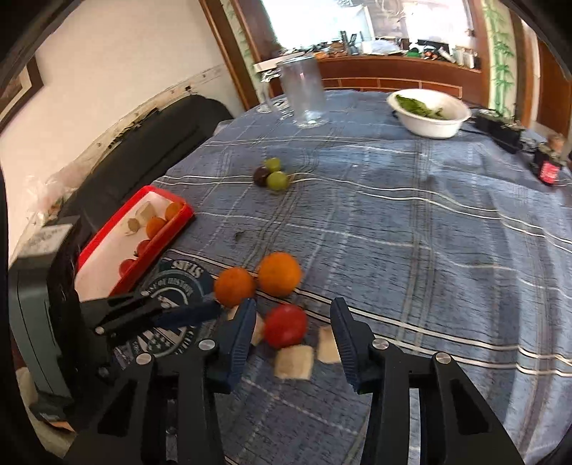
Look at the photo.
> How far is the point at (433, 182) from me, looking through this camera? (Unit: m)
Close to 0.218m.
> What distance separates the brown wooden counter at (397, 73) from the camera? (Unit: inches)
Looks like 26.4in.
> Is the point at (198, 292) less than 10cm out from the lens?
nope
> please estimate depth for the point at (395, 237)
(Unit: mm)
Maybe 190mm.
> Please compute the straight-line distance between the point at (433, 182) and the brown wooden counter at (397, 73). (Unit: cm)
They're about 88.7cm apart.
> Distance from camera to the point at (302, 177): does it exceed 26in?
nope
